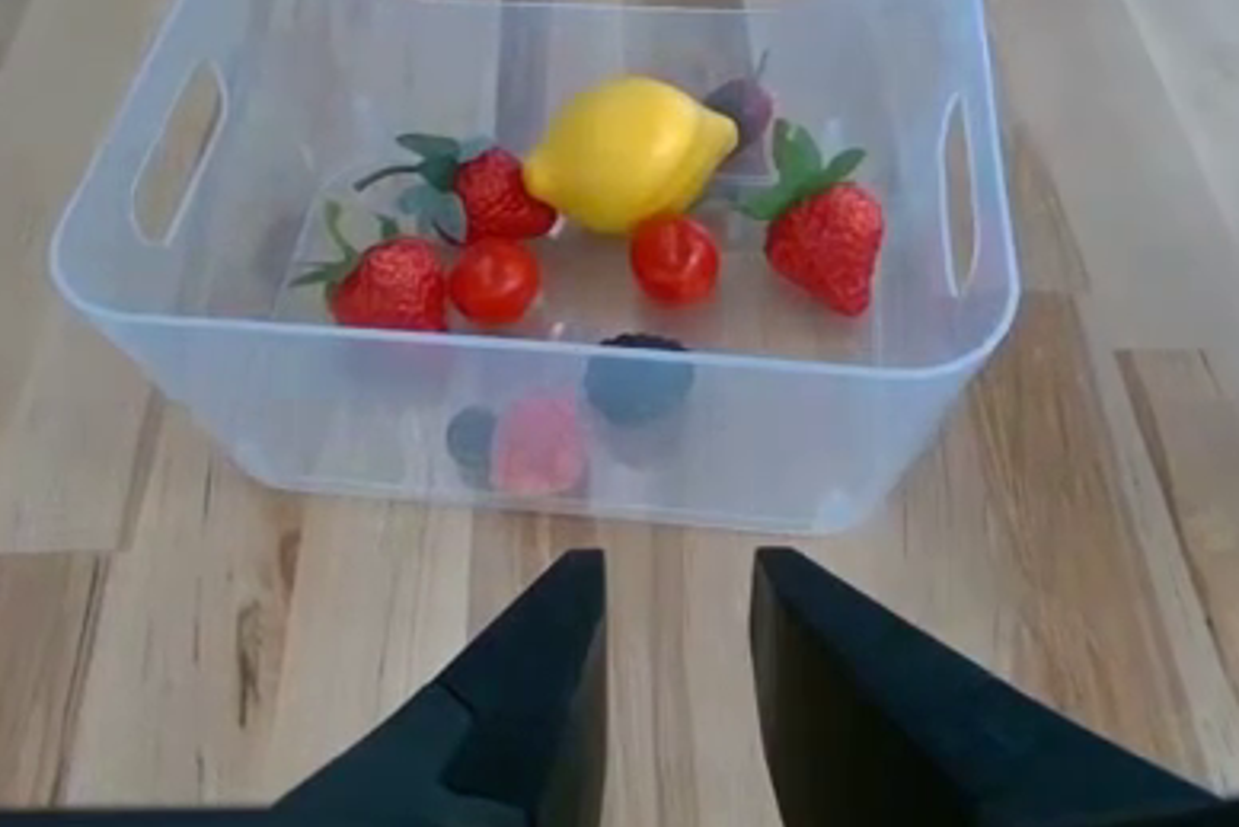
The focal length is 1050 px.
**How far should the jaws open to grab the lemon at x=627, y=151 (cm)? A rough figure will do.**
Maybe 4 cm.

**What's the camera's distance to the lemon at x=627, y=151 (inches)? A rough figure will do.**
Depth: 11 in.

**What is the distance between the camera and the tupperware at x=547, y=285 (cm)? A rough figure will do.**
It's about 31 cm away.

